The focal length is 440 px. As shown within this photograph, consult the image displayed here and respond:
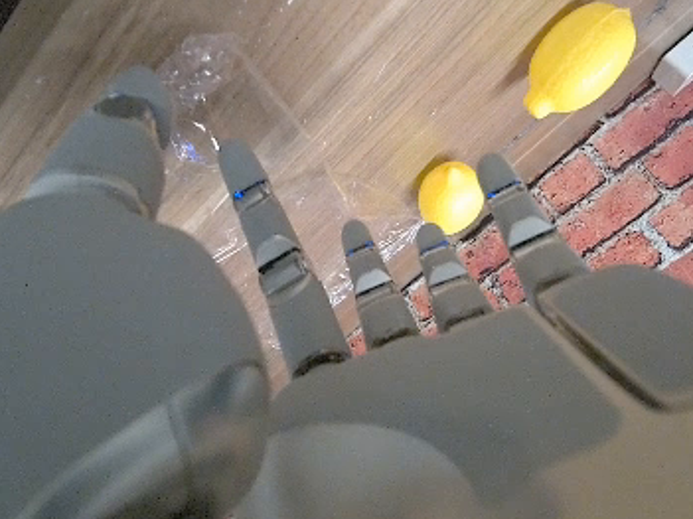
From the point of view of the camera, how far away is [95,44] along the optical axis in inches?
5.27

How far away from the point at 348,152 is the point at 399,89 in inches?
1.98

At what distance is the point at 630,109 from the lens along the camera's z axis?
71.3cm

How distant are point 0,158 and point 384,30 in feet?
0.561

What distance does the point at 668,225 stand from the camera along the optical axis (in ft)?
2.260

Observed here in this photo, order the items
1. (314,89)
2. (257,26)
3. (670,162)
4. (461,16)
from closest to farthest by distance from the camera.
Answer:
(257,26)
(314,89)
(461,16)
(670,162)

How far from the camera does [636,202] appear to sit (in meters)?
0.705

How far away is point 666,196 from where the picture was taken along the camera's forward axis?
0.691 m

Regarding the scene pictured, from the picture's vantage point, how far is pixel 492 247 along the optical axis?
77.9 cm

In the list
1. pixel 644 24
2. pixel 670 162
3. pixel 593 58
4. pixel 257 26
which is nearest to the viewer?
pixel 257 26

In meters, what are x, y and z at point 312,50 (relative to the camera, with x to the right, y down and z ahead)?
(-0.016, -0.088, 0.196)

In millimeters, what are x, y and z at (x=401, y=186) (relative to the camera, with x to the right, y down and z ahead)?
(50, -63, 404)

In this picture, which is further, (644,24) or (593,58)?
(644,24)

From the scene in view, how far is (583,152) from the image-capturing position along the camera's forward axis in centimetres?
73.5

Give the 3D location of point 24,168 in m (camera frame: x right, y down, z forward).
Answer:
(-0.116, -0.030, 0.153)

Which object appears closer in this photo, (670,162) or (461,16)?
(461,16)

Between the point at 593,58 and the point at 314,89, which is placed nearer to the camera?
the point at 314,89

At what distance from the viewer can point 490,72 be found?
0.331 meters

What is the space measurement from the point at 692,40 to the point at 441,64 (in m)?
0.560

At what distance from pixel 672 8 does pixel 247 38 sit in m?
0.539

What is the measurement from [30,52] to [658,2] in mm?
553

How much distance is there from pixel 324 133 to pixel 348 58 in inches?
1.93

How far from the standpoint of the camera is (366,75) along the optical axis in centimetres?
23.7
